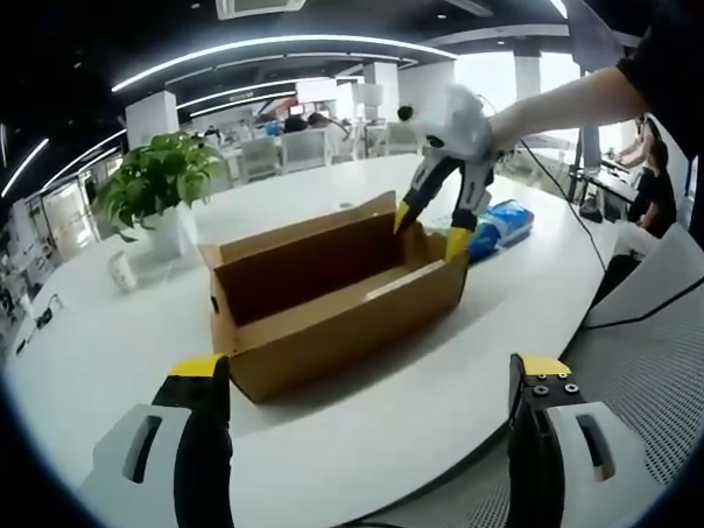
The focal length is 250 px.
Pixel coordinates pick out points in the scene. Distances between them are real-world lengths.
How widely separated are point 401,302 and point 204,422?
0.21m

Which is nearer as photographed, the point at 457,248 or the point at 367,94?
the point at 457,248

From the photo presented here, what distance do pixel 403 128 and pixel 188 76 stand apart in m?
4.67

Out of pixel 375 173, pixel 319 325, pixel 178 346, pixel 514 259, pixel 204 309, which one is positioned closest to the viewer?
pixel 319 325

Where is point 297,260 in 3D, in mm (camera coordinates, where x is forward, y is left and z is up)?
(339, 75, 5)

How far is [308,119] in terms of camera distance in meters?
2.43

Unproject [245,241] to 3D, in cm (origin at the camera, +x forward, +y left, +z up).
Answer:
(44.1, 20.4, 4.0)

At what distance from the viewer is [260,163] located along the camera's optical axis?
2.87 m

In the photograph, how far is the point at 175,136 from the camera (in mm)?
388

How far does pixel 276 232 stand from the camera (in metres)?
0.46

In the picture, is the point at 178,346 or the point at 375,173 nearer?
the point at 178,346

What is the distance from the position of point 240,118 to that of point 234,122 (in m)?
0.20

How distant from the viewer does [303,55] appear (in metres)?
3.93

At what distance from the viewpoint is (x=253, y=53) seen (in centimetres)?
330.4

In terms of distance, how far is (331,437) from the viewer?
0.633 feet

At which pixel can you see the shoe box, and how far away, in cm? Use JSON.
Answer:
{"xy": [332, 302], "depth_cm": 35.2}

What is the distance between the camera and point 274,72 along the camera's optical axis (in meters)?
4.67

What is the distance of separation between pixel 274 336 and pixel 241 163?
10.304ft
